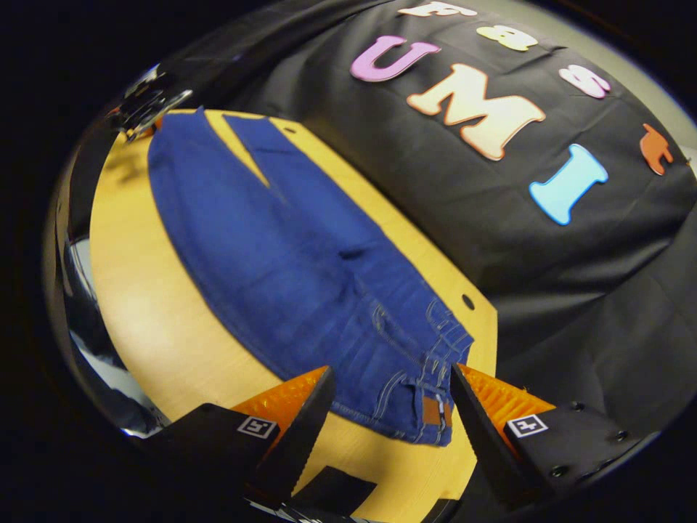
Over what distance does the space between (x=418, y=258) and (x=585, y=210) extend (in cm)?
54.3

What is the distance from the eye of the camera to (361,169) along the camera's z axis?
0.75 metres

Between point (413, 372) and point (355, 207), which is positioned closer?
point (413, 372)

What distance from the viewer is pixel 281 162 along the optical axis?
0.50 metres

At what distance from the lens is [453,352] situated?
350mm

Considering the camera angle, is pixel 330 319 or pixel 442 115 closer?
pixel 330 319

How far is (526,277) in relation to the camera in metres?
0.59

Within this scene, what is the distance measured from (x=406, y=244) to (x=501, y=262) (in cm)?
33.3

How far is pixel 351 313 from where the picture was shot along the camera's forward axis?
1.009 feet

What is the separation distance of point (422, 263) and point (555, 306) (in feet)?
1.89

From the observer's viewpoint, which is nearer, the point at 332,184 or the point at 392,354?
the point at 392,354

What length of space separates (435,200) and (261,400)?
2.230ft

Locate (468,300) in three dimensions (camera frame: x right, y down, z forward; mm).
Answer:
(334, 125, 579)

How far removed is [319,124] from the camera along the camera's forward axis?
0.73 meters

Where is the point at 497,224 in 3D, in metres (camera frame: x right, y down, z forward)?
(0.421, -0.125, 0.555)

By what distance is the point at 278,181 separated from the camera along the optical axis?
0.44 meters

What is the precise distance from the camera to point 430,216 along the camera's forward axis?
66.3 centimetres

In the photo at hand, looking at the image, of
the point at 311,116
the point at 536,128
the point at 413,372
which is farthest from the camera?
the point at 311,116

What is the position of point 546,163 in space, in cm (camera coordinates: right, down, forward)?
(51.3, -31.6, 39.9)

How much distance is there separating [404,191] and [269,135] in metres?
0.47

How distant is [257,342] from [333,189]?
1.447 feet

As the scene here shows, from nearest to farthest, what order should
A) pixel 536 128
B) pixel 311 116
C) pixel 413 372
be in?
pixel 413 372 → pixel 536 128 → pixel 311 116

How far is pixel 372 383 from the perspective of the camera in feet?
0.78
